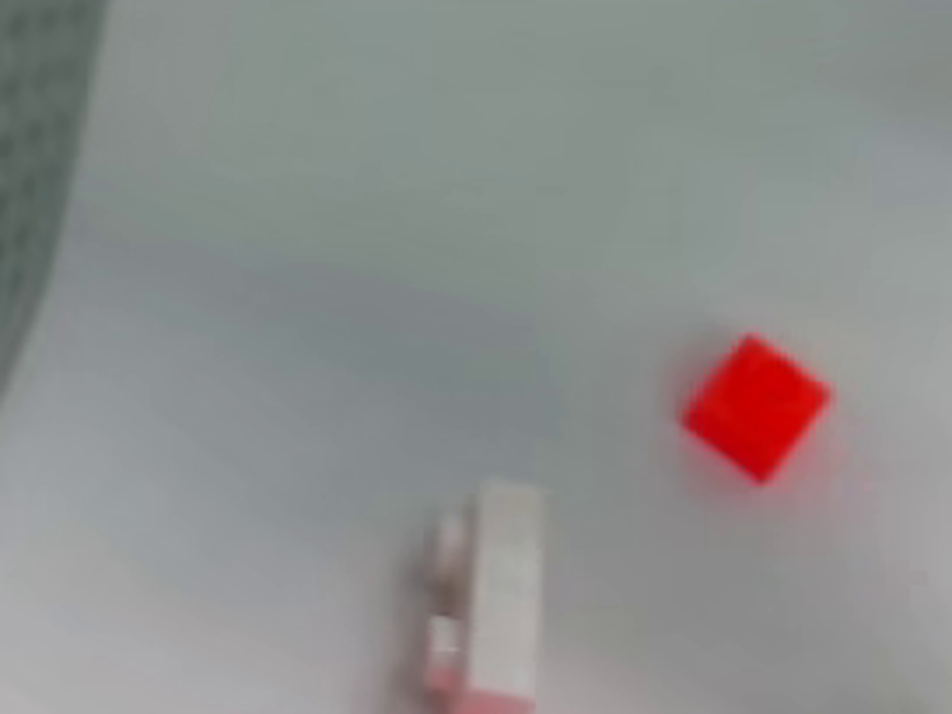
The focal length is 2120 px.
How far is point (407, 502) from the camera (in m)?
0.311
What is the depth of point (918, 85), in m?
0.379
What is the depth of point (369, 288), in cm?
33.3
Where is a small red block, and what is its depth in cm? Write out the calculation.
Location: (757, 400)
Endpoints: (722, 450), (790, 362)
Apparent size = sqrt((790 - 722)**2 + (450 - 362)**2) = 111 px
Actual size ~ 1.7 cm
Depth = focal length * actual size / apparent size = 2120 * 1.7 / 111 = 32.5 cm
